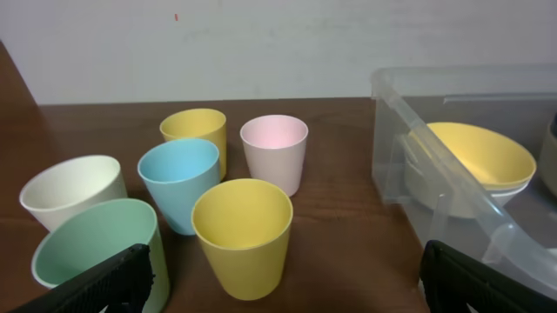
### In top-left-origin pixel coordinates, is the y of the pink cup at (273,134) minus the y of the pale green cup at (117,224) positive or negative?
negative

### If the pink cup at (273,134) were nudged slightly to the left from the camera's view, would the pink cup at (273,134) and the pale green cup at (117,224) end up closer together or further apart?
closer together

### Sharing only one half of the picture, left or right, which half would mostly show the pale green cup at (117,224)?
left

